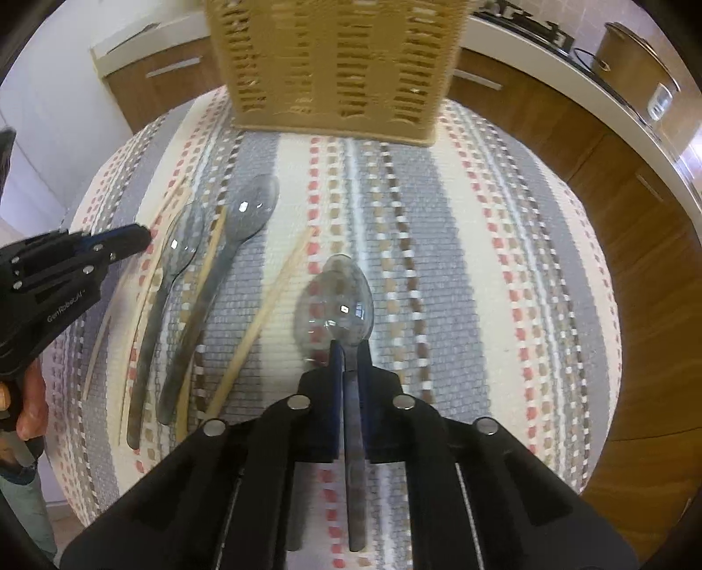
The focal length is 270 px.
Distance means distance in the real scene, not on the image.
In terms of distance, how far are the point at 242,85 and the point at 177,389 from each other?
225 millimetres

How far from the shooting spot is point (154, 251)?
15.8 cm

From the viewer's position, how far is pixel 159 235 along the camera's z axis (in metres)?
0.16

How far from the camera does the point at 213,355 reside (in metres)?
0.14

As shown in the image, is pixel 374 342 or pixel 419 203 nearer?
pixel 374 342

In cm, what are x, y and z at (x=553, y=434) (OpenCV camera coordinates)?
(13.4, 9.8, 11.8)

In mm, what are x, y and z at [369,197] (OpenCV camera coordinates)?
(13, -59, 175)

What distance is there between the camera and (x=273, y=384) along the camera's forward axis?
131 mm

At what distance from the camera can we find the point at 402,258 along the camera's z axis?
159mm

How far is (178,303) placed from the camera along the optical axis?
0.475 ft

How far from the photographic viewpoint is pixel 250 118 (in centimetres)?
19.4

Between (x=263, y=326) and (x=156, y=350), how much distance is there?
0.07 metres

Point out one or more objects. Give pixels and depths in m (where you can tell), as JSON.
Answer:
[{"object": "tan slotted utensil basket", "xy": [338, 66], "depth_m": 0.140}, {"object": "clear plastic spoon", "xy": [336, 303]}]

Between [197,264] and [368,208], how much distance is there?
0.12 meters

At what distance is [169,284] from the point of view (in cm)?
14.9

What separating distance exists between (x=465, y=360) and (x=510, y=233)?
0.330 ft

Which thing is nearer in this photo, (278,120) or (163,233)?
(163,233)

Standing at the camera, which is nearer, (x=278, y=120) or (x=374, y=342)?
(x=374, y=342)
